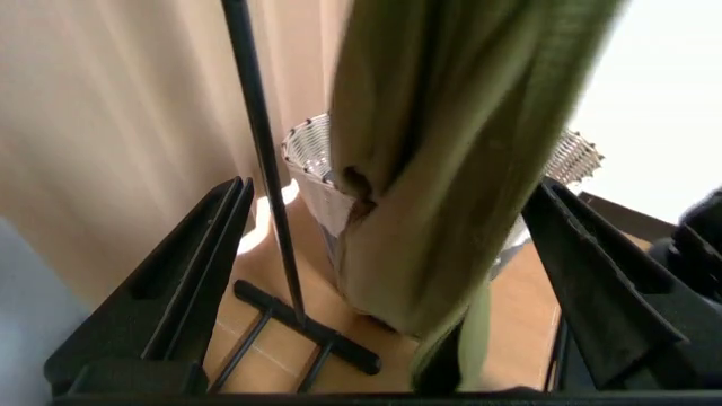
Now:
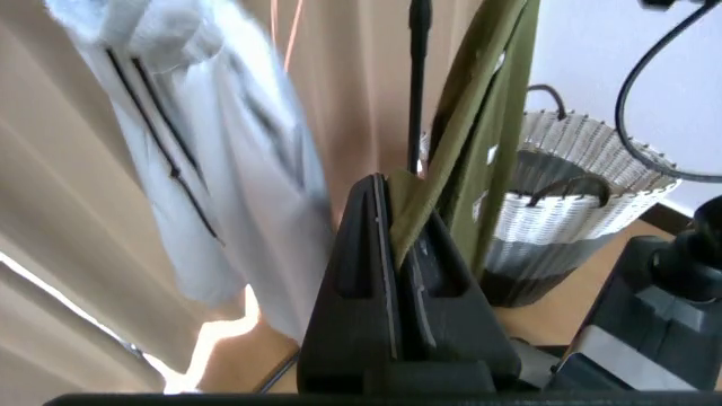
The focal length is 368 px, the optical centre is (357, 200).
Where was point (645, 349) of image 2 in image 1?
out of view
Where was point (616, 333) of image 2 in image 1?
out of view
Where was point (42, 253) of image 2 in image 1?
out of view
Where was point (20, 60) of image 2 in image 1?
out of view
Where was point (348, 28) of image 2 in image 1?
out of view
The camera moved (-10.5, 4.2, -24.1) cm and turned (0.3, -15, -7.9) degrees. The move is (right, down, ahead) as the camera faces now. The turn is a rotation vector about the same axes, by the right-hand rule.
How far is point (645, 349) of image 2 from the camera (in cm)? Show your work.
In image 1: out of view, so can't triangulate
Depth by eye ≈ 47.3 cm
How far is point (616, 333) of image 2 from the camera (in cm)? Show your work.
In image 1: out of view, so can't triangulate
Depth by eye ≈ 48.9 cm
